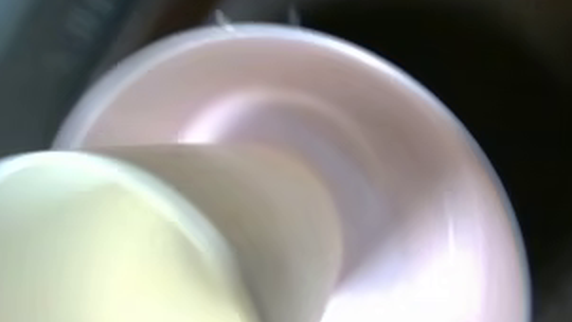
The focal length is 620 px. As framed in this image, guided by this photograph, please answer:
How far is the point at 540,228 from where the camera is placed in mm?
163

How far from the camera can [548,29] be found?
0.504ft

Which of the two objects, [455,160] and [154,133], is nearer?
[455,160]

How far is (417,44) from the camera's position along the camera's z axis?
0.163 m

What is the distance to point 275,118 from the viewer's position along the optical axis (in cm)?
17.7

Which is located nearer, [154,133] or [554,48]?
[554,48]

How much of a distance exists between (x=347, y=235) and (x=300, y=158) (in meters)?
0.026

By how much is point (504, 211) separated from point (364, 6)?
0.218 feet

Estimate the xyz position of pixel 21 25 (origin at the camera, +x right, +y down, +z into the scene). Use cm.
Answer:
(-6.4, -3.3, 14.8)

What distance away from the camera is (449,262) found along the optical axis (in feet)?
0.556

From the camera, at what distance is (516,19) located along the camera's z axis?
15.5cm

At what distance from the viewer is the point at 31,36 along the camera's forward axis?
6.09 inches

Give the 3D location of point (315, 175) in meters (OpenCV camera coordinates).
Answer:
(0.008, 0.004, 0.176)

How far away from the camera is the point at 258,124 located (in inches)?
7.04

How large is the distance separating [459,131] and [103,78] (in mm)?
105

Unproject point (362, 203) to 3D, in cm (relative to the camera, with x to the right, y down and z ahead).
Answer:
(2.2, 1.2, 17.4)

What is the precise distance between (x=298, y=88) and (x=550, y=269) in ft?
0.277

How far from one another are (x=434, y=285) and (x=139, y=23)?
113 millimetres

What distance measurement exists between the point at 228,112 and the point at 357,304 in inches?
2.65

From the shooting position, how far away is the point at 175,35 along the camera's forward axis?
0.179m
